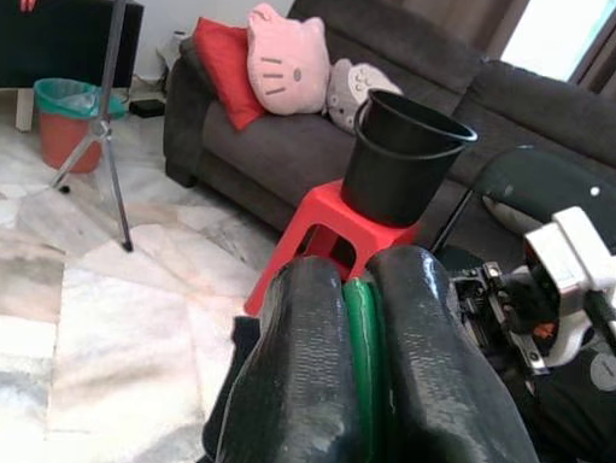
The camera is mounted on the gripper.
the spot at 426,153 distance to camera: 1142 millimetres
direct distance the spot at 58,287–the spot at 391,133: 908 millimetres
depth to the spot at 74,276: 1283 millimetres
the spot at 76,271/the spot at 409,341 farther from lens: the spot at 76,271
